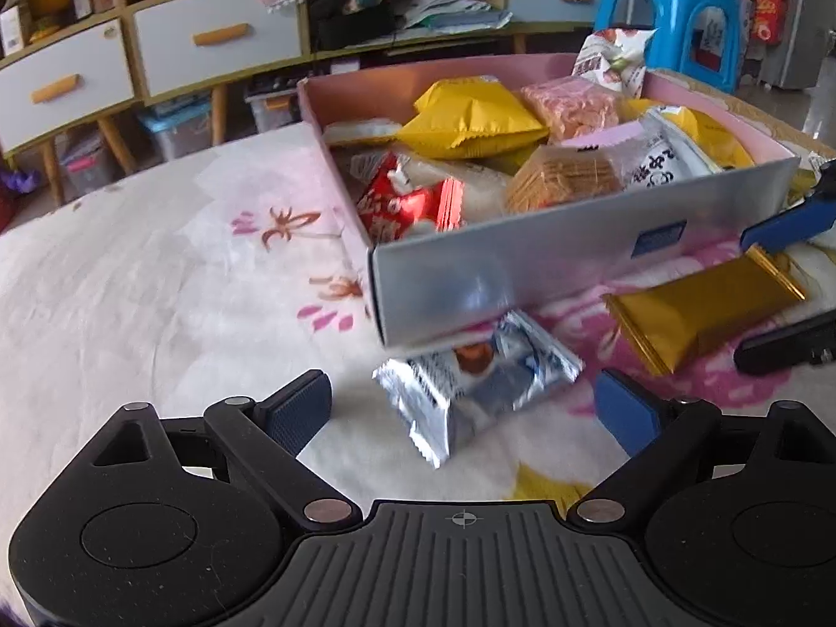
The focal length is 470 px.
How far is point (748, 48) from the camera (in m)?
1.494
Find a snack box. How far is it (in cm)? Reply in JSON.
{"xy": [589, 249], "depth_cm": 17.7}
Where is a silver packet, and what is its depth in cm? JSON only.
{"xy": [478, 385], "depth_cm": 14.2}
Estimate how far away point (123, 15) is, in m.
0.644
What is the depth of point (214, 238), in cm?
22.0
